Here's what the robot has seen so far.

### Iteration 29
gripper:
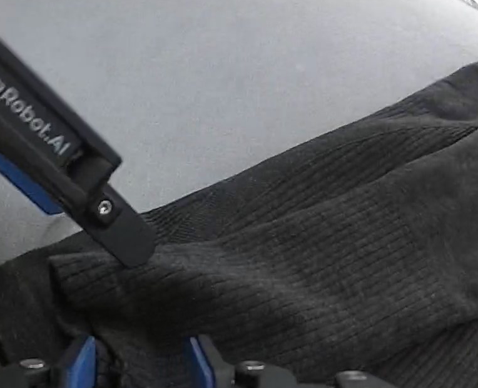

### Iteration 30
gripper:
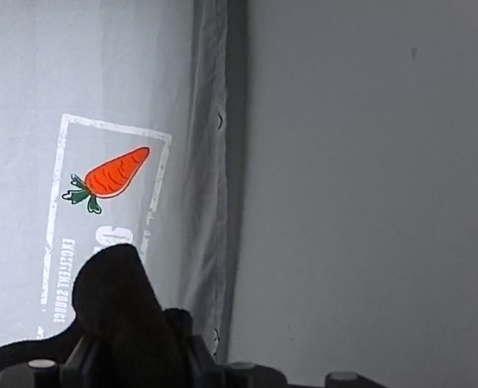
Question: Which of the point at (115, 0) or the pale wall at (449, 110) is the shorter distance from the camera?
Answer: The pale wall at (449, 110)

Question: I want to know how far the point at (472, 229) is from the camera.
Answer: ~111 mm

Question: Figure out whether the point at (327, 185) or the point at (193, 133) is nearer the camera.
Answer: The point at (327, 185)

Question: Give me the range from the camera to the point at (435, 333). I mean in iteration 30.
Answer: ~125 mm

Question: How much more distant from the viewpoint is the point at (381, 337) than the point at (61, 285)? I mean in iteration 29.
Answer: ~32 mm

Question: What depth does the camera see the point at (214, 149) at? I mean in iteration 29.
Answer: ~342 mm

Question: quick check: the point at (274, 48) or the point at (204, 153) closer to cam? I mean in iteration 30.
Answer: The point at (274, 48)

